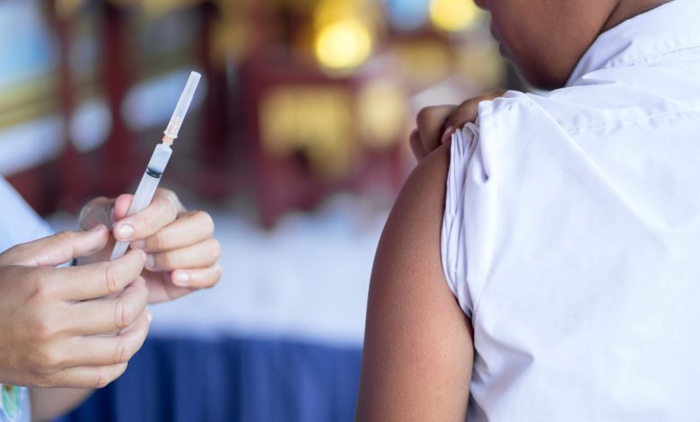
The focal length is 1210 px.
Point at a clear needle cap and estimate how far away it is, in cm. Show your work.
Position in the image: (182, 106)
Opposite edges: (170, 137), (196, 73)
Apparent span = sqrt((196 - 170)^2 + (137 - 73)^2) = 69 px
True span: about 4.2 cm
Depth = focal length * true span / apparent span = 1210 * 4.2 / 69 = 73.7 cm
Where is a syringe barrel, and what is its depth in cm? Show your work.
Position in the image: (146, 189)
Opposite edges: (113, 259), (166, 145)
Apparent span = sqrt((166 - 113)^2 + (259 - 145)^2) = 126 px
True span: about 7.8 cm
Depth = focal length * true span / apparent span = 1210 * 7.8 / 126 = 74.9 cm
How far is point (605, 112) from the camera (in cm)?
66.1
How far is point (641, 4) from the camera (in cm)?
70.5
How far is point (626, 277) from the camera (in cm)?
64.5
